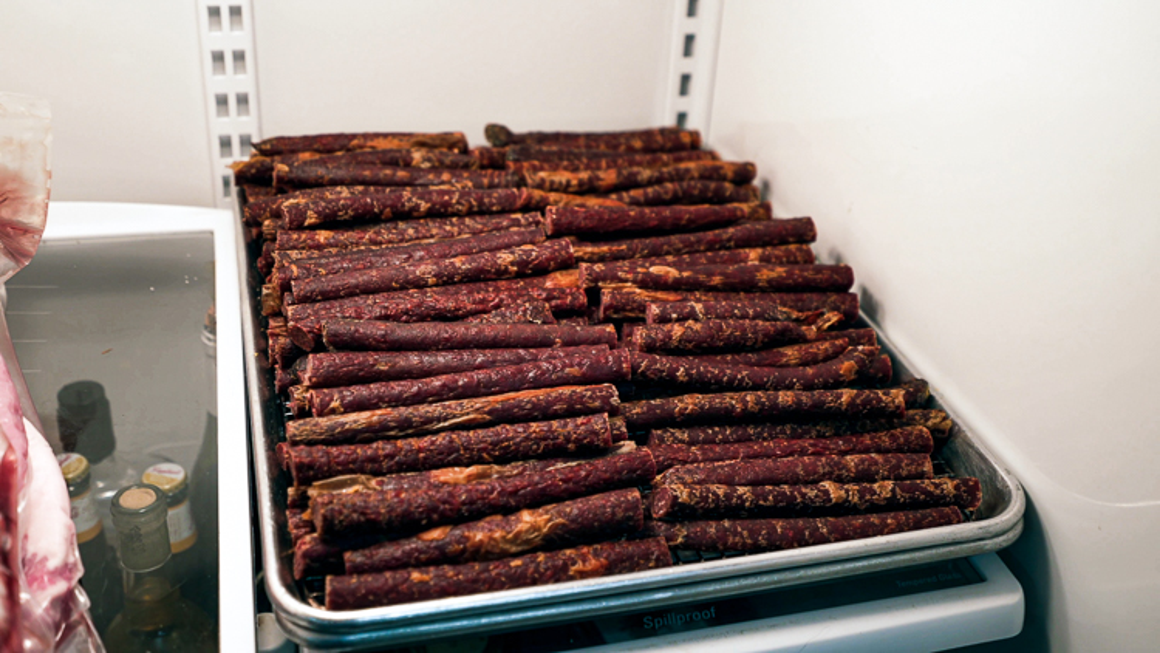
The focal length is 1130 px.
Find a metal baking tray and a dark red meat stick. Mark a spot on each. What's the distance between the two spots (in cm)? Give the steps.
Metal baking tray: at (616, 587), depth ≈ 63.9 cm
Dark red meat stick: at (480, 536), depth ≈ 66.1 cm
Gap across the image ≈ 8.2 cm
Depth gap = 66.1 − 63.9 = 2.2 cm
Total distance = √(gap across the image² + depth gap²) = √(8.2² + 2.2²) = 8.5 cm
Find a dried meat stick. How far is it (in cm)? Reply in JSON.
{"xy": [472, 497], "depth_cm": 67.5}
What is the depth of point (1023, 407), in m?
0.758
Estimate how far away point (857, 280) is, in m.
0.950
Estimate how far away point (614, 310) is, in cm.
84.4
